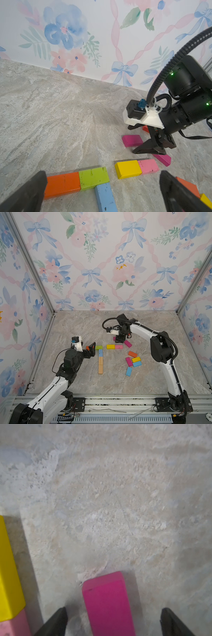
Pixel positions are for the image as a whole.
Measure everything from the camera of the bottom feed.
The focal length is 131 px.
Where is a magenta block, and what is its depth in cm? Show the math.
Pixel: (109, 616)
Edge pixels: (89, 622), (131, 613)
Apparent size = sqrt((131 - 89)^2 + (622 - 613)^2) = 43 px
Actual size: about 2.8 cm
Depth = focal length * actual size / apparent size = 131 * 2.8 / 43 = 8.5 cm
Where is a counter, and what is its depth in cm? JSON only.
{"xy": [139, 505], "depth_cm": 10.3}
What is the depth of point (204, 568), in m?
0.118
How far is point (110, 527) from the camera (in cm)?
10.1
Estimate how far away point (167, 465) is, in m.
0.104
